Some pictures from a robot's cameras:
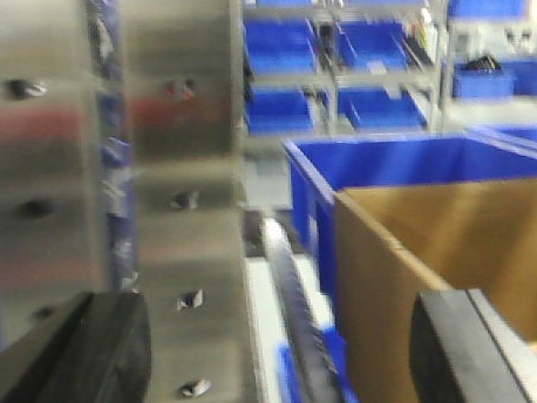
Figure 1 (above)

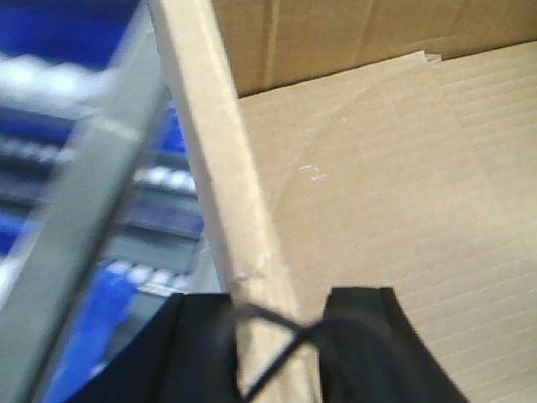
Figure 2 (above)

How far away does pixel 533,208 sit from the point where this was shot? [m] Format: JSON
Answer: {"result_m": 0.316}
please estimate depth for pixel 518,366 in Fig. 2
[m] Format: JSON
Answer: {"result_m": 0.288}
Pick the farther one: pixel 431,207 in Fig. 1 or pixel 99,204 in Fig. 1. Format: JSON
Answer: {"result": "pixel 431,207 in Fig. 1"}
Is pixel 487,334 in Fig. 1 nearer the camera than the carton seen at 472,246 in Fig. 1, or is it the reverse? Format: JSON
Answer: {"result": "pixel 487,334 in Fig. 1"}
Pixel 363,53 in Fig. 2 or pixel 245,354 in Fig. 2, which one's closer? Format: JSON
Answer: {"result": "pixel 245,354 in Fig. 2"}
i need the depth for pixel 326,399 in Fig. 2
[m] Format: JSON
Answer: {"result_m": 0.097}
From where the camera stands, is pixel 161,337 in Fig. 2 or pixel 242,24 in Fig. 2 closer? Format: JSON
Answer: {"result": "pixel 161,337 in Fig. 2"}
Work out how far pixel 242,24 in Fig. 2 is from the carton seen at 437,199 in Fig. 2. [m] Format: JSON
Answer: {"result_m": 0.141}
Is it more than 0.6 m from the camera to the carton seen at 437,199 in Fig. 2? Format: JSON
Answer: {"result": false}
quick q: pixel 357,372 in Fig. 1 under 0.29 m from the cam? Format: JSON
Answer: {"result": false}
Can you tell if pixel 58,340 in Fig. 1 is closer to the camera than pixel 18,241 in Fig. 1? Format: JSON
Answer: {"result": true}
